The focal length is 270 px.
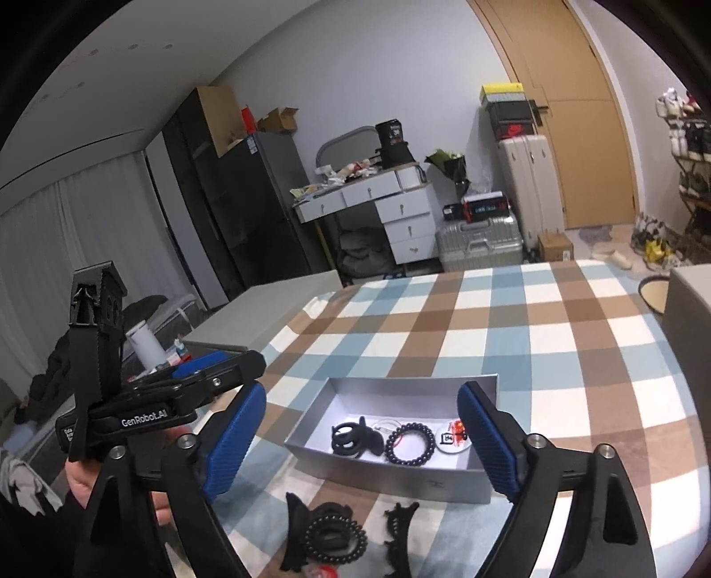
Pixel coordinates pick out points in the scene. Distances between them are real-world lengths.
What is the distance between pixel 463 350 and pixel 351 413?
0.171 meters

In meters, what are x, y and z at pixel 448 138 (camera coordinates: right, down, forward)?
(0.628, -1.252, 1.665)

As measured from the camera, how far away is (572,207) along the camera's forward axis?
5.073 feet

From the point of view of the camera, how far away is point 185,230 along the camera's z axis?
2.505 metres

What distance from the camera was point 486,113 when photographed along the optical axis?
1454 mm

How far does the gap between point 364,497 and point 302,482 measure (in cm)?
7.5

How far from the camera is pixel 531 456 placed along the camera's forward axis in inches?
2.50

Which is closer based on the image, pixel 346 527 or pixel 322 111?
pixel 346 527

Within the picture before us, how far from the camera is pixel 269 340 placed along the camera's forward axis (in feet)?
1.792

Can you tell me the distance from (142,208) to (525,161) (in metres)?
3.848

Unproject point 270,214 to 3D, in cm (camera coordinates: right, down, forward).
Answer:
(-72.8, -73.2, 197.5)

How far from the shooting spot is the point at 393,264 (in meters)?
1.951

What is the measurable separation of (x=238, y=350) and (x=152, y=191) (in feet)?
10.579

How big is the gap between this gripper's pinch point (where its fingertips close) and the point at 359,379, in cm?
15.5

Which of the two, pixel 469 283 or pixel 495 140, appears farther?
pixel 495 140

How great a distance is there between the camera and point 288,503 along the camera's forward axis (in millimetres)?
217

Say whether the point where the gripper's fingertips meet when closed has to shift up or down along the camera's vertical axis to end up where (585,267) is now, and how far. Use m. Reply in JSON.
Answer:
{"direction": "up", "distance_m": 0.115}

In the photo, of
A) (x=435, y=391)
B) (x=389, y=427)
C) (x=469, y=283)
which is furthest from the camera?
(x=469, y=283)

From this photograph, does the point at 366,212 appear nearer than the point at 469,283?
No

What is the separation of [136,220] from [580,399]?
387.1 cm

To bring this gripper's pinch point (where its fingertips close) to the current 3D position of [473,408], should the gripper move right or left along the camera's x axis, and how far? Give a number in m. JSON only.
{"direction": "right", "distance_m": 0.042}

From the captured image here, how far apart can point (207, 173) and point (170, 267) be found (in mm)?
1417

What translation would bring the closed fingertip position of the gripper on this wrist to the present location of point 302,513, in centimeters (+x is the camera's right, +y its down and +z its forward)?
(-5.1, 13.0, 4.4)

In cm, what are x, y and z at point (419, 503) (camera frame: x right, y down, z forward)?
(4.8, 16.9, 19.0)

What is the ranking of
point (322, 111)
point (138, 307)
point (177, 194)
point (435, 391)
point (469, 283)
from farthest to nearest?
point (177, 194), point (322, 111), point (138, 307), point (469, 283), point (435, 391)

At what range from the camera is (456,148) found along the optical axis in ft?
5.540

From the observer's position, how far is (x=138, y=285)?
2.471 m
